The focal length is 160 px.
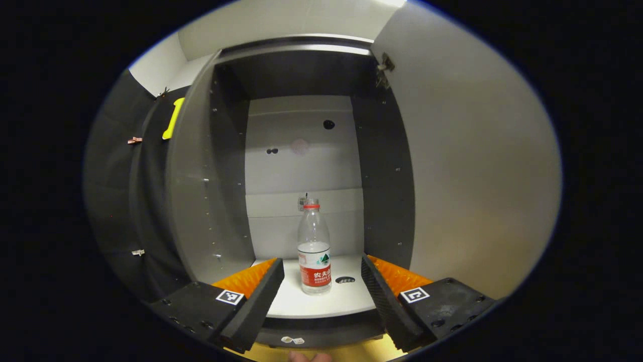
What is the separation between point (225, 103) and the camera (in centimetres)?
29.4

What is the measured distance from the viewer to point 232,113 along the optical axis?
1.144 ft

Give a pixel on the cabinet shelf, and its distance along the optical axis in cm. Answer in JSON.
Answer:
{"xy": [321, 301], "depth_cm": 23.1}

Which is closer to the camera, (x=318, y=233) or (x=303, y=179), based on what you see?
(x=318, y=233)

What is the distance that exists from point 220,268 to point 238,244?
0.392ft

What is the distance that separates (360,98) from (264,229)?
0.530m

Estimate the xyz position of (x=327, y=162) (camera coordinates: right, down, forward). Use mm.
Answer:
(23, -73, 486)

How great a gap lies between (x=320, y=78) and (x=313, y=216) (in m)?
0.424

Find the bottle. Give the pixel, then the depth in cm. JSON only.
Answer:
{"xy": [314, 251], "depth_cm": 25.8}

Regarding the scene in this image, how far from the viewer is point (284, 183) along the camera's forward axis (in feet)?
1.520

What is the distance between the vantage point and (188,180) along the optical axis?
189 mm

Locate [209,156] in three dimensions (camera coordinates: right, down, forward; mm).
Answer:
(-216, -60, 256)

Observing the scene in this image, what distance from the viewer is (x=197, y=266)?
164 millimetres

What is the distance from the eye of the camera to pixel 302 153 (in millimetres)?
480

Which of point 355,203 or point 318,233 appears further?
point 355,203

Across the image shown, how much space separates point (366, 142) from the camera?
415 mm

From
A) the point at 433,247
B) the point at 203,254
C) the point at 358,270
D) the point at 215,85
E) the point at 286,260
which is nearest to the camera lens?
the point at 433,247

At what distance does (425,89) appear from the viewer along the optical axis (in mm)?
148
